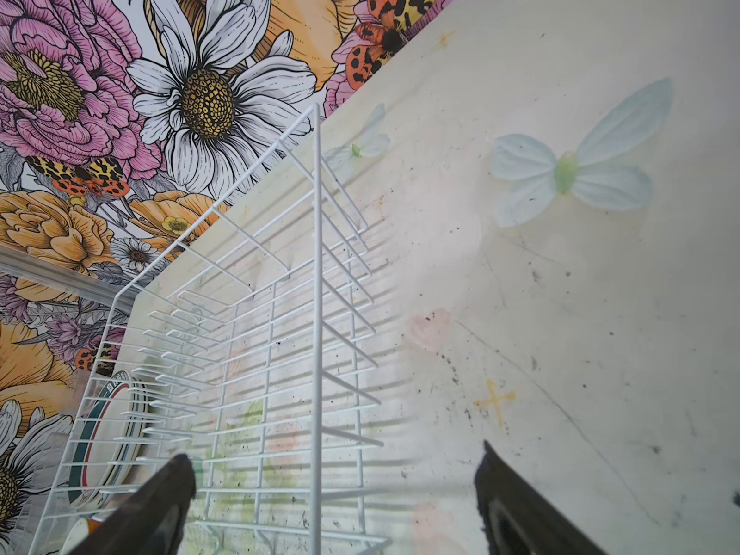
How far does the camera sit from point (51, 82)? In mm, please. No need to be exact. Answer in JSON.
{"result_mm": 406}
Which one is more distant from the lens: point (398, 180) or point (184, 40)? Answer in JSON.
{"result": "point (184, 40)"}
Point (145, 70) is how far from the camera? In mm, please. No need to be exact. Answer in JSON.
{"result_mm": 415}
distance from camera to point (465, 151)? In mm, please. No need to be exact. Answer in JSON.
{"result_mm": 298}
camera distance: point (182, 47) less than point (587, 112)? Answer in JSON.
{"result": false}
